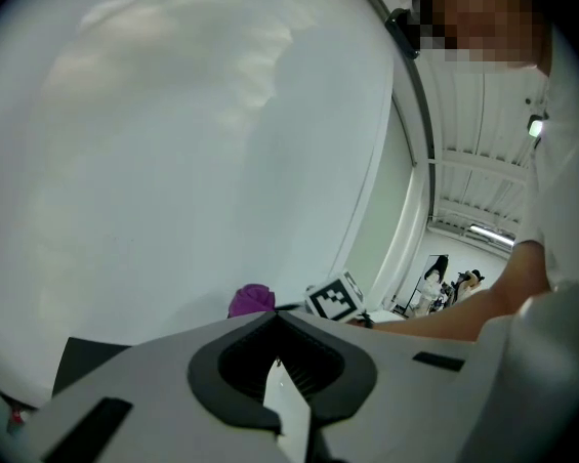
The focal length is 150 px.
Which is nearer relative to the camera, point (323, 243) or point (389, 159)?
point (323, 243)

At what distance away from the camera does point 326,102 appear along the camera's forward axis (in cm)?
37.7

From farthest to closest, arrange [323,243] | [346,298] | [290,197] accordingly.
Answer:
[323,243] > [290,197] > [346,298]

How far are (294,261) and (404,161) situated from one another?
75.40 inches

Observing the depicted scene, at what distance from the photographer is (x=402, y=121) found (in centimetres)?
126.3

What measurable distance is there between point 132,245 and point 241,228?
0.700 ft

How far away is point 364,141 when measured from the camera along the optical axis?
0.539m

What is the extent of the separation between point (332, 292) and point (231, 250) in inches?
8.87

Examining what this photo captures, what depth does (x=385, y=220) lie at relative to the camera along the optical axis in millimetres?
1435

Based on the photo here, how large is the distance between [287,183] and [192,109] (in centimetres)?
25.4

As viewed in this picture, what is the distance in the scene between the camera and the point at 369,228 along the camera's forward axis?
1197mm

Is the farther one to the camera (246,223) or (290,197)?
(290,197)

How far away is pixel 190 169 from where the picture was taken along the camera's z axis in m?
0.229

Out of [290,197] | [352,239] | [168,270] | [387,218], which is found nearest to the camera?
[168,270]

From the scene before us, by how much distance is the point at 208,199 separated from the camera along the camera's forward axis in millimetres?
264

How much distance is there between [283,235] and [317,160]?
22.7 cm

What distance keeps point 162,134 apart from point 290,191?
29.3 cm

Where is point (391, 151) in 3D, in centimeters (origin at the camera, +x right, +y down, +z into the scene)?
(93.3, -72.6, 119.5)

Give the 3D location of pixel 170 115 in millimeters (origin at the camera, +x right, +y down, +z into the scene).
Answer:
(-193, -199, 180)

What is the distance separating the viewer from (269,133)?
11.92 inches

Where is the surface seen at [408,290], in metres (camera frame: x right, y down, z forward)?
(2.989, 1.433, 3.244)

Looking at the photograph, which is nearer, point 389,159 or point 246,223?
point 246,223

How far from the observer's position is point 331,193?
48.2 cm
